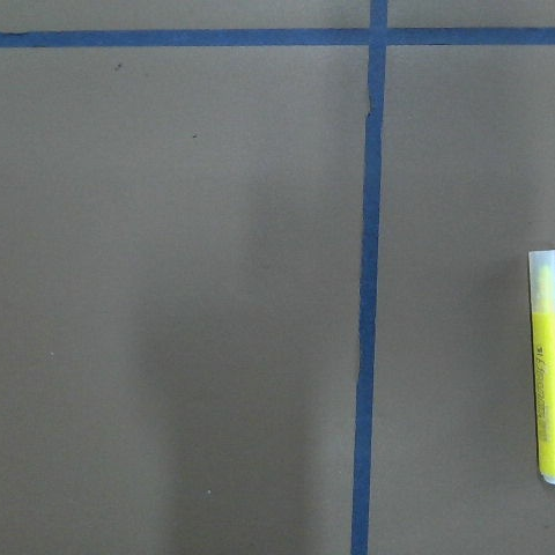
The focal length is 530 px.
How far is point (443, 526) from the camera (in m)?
0.320
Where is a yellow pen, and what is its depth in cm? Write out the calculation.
Location: (542, 260)
Edges: (542, 251), (554, 483)
Apparent span = √((554 − 542)² + (483 − 251)²) = 232 px
True span ≈ 13.3 cm
Distance = focal length × true span / apparent span = 530 × 13.3 / 232 = 30.4 cm
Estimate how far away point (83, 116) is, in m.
0.334
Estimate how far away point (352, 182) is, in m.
0.322
